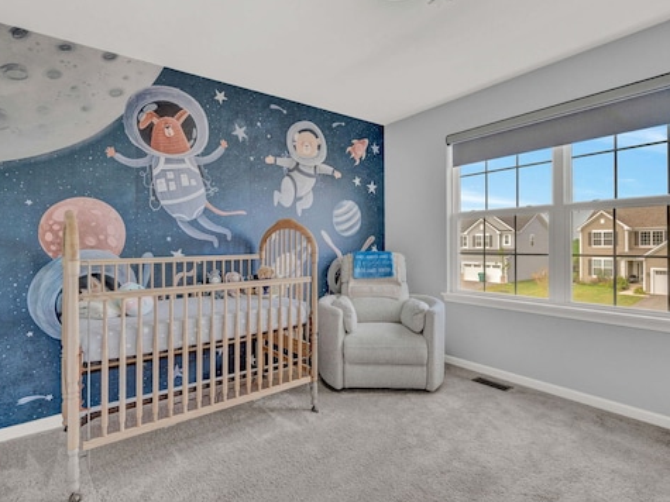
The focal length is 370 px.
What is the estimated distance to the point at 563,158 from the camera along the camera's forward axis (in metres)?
2.84

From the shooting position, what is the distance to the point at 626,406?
252 centimetres

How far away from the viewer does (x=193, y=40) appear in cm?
219

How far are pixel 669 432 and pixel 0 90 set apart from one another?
4307mm

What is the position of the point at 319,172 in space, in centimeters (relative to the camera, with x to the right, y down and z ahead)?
(-16, -75, 350)

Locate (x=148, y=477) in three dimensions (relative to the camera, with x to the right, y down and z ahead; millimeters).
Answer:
(-874, 1050, 1743)

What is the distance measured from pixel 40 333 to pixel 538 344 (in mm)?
3368

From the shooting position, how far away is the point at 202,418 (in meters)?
2.32

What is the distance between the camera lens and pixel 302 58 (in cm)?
248

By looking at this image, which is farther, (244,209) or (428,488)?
(244,209)

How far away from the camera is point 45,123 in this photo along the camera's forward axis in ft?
6.92

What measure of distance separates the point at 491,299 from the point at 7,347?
3344mm

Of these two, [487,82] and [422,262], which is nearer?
[487,82]

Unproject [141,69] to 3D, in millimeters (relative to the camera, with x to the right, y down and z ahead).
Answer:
(-1342, -1259, 2428)

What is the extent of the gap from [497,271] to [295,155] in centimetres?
203

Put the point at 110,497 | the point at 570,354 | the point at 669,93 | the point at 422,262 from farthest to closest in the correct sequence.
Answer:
the point at 422,262, the point at 570,354, the point at 669,93, the point at 110,497

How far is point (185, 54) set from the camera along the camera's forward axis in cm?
236

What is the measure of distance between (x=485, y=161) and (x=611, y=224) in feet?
3.41

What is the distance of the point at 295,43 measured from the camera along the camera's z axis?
89.5 inches

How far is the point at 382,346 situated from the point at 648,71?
241 cm

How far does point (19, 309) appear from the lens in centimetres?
207

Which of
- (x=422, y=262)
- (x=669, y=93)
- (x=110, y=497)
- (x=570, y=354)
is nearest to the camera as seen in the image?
(x=110, y=497)

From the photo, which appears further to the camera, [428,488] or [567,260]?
[567,260]
